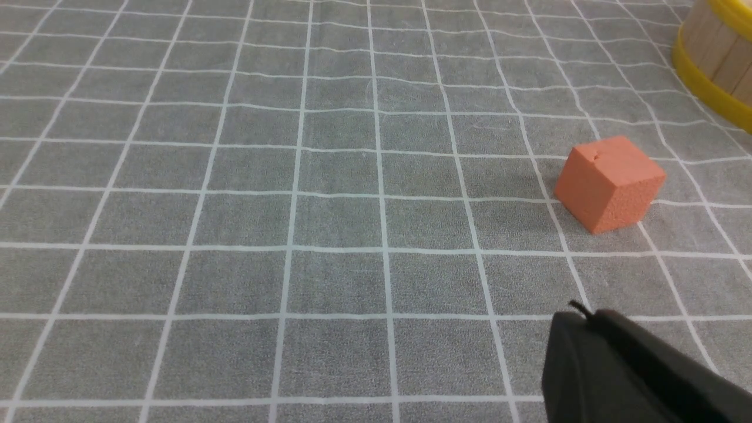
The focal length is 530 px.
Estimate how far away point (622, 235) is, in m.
0.297
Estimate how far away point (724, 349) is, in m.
0.251
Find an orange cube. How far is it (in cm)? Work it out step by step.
Location: (607, 183)
Edges: (570, 152), (644, 216)
Size in pixels = √((644 - 570)² + (216 - 152)²) = 98 px
Physical size ≈ 5.4 cm
Depth = focal length · physical size / size in pixels = 530 · 5.4 / 98 = 29.2 cm
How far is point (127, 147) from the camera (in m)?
0.308
